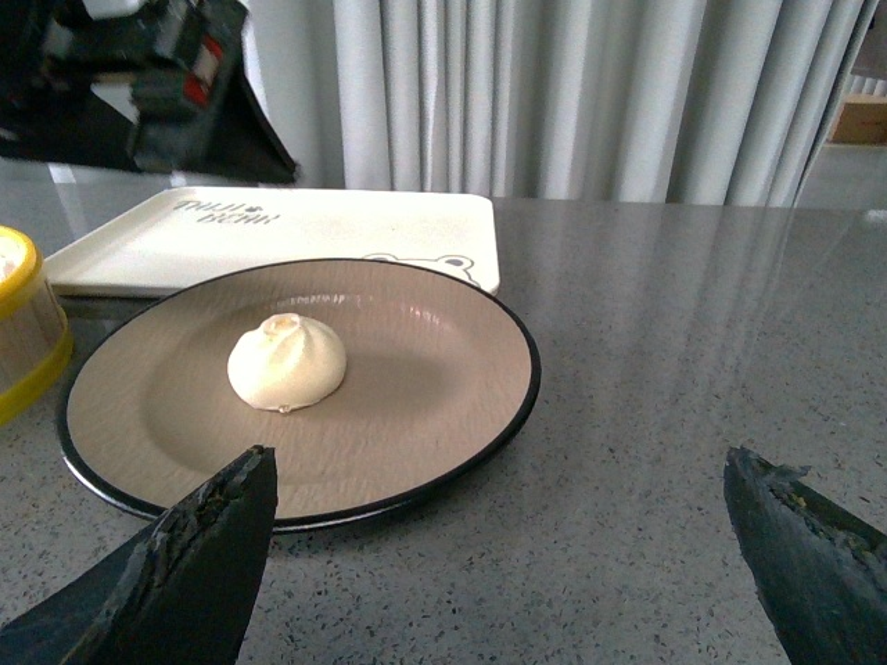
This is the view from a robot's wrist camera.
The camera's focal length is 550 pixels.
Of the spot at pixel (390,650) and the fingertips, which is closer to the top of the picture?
The fingertips
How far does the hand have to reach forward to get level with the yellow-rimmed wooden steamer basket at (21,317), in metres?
About 0.197 m
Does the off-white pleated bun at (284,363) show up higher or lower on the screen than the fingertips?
Higher
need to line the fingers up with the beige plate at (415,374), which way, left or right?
Left
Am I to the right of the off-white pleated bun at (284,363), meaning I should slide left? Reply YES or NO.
YES
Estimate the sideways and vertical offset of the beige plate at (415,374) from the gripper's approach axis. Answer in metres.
0.025 m left; 0.100 m down
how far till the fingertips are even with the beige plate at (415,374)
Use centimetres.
About 17.9 cm
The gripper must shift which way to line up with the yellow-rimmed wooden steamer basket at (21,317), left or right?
Left
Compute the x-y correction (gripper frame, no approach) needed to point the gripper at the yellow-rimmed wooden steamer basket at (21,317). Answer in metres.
0.248 m left; 0.075 m down
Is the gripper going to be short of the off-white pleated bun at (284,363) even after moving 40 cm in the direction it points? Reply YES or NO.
NO
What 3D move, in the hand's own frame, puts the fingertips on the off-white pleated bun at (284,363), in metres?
0.084 m left; 0.072 m down; 0.146 m forward
